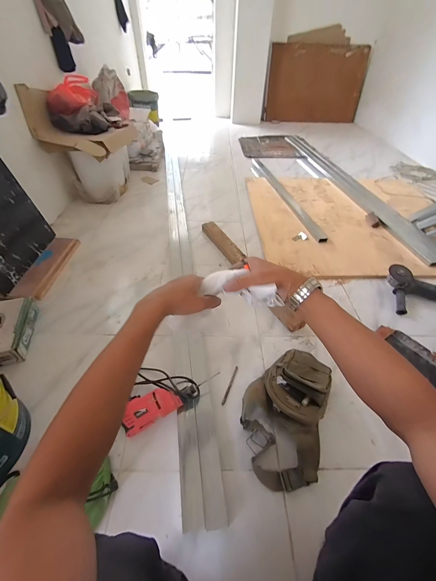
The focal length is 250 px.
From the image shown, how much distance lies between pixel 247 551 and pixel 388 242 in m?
1.38

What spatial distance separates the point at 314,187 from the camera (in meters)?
1.76

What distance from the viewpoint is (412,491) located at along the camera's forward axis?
0.28 metres

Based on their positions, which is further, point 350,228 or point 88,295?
point 350,228

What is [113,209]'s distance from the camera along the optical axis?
5.032 feet

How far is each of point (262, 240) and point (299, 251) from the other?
19.6 centimetres

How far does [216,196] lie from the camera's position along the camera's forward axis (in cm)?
170.3

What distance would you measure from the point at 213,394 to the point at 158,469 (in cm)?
23.4

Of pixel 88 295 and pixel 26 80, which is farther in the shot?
pixel 26 80

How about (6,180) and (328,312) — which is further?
(6,180)

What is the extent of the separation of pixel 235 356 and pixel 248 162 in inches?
71.94

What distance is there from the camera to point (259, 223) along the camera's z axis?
144.1 centimetres

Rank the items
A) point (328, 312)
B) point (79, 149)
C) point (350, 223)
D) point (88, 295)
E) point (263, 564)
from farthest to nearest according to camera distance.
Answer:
point (350, 223) → point (79, 149) → point (88, 295) → point (263, 564) → point (328, 312)

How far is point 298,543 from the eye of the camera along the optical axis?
0.55 meters

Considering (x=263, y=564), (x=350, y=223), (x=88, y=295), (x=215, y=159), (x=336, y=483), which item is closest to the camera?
(x=263, y=564)

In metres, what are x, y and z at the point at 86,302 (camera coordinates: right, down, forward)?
(-0.520, 0.045, 0.991)

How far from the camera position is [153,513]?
22.94 inches

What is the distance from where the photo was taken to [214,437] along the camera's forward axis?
675 mm

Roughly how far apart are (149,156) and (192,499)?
214.3 centimetres

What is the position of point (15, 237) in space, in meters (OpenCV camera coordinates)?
(-0.858, -0.224, 1.064)

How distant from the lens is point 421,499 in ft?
0.87

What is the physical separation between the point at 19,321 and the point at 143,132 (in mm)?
1798

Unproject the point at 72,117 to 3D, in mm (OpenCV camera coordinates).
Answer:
(-769, -914, 1331)
